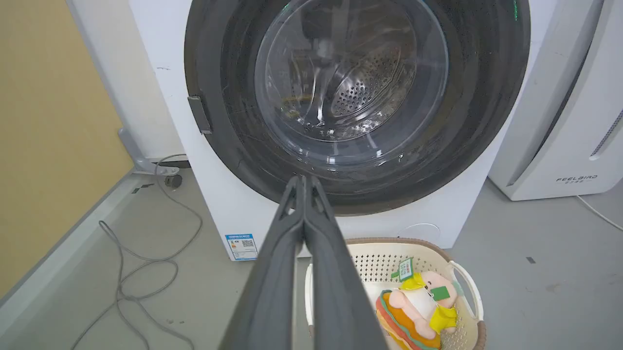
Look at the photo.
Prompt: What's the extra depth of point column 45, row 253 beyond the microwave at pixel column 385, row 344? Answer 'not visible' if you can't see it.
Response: not visible

Prompt: Give a pixel on the white washing machine, and its distance along the optical axis in meters. Answer 'not visible' if you can't see it.
Response: column 160, row 44, 0.34 meters

